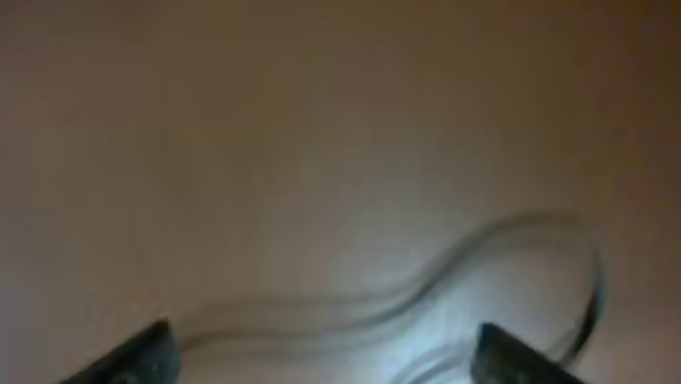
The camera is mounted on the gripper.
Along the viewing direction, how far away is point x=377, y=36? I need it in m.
0.240
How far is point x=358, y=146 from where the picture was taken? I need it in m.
0.245
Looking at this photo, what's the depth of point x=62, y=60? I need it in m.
0.206
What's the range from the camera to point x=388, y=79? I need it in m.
0.244
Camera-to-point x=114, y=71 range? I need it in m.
0.212
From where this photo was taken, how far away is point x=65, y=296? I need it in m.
0.220
